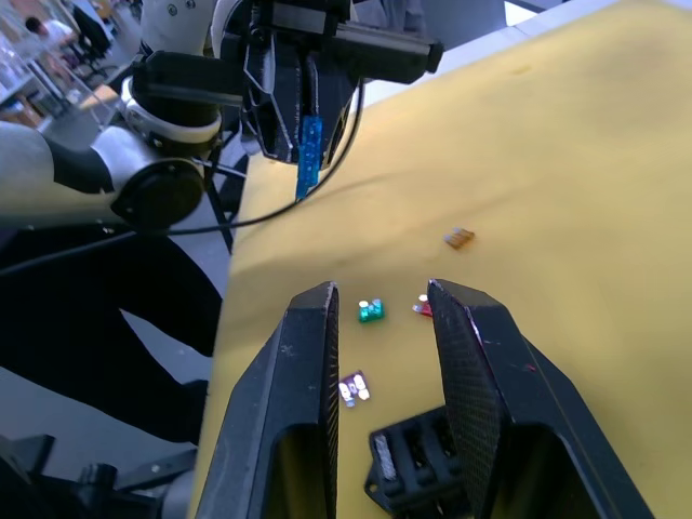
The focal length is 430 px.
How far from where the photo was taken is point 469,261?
0.986 ft

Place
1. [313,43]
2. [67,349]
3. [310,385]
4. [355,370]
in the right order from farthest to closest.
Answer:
[67,349], [355,370], [313,43], [310,385]

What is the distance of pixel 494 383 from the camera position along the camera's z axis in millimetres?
63

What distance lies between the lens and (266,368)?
68mm

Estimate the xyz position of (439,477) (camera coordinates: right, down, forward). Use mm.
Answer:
(40, 95, 183)

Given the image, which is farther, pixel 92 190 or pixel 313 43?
pixel 92 190

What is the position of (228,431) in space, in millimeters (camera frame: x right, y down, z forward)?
(-17, 25, 61)

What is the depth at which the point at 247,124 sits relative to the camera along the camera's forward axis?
0.16 m

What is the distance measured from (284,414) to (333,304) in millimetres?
31

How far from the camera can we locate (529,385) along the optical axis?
0.207ft

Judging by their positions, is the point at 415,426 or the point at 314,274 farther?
the point at 314,274

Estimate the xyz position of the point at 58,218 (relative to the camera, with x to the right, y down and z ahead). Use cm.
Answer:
(-18.9, -2.6, 27.5)

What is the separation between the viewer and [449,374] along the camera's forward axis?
0.276ft

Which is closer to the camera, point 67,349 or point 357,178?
point 357,178

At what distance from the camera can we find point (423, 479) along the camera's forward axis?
0.18 metres

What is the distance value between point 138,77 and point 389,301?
206 millimetres

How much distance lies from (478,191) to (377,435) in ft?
0.73

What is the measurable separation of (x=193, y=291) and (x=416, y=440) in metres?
0.88

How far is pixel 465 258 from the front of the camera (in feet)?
1.00

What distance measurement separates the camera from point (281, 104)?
0.13m

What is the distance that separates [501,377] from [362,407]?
199 millimetres

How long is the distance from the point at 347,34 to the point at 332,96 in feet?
0.08

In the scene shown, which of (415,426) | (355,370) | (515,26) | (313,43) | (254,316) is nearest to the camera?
(313,43)
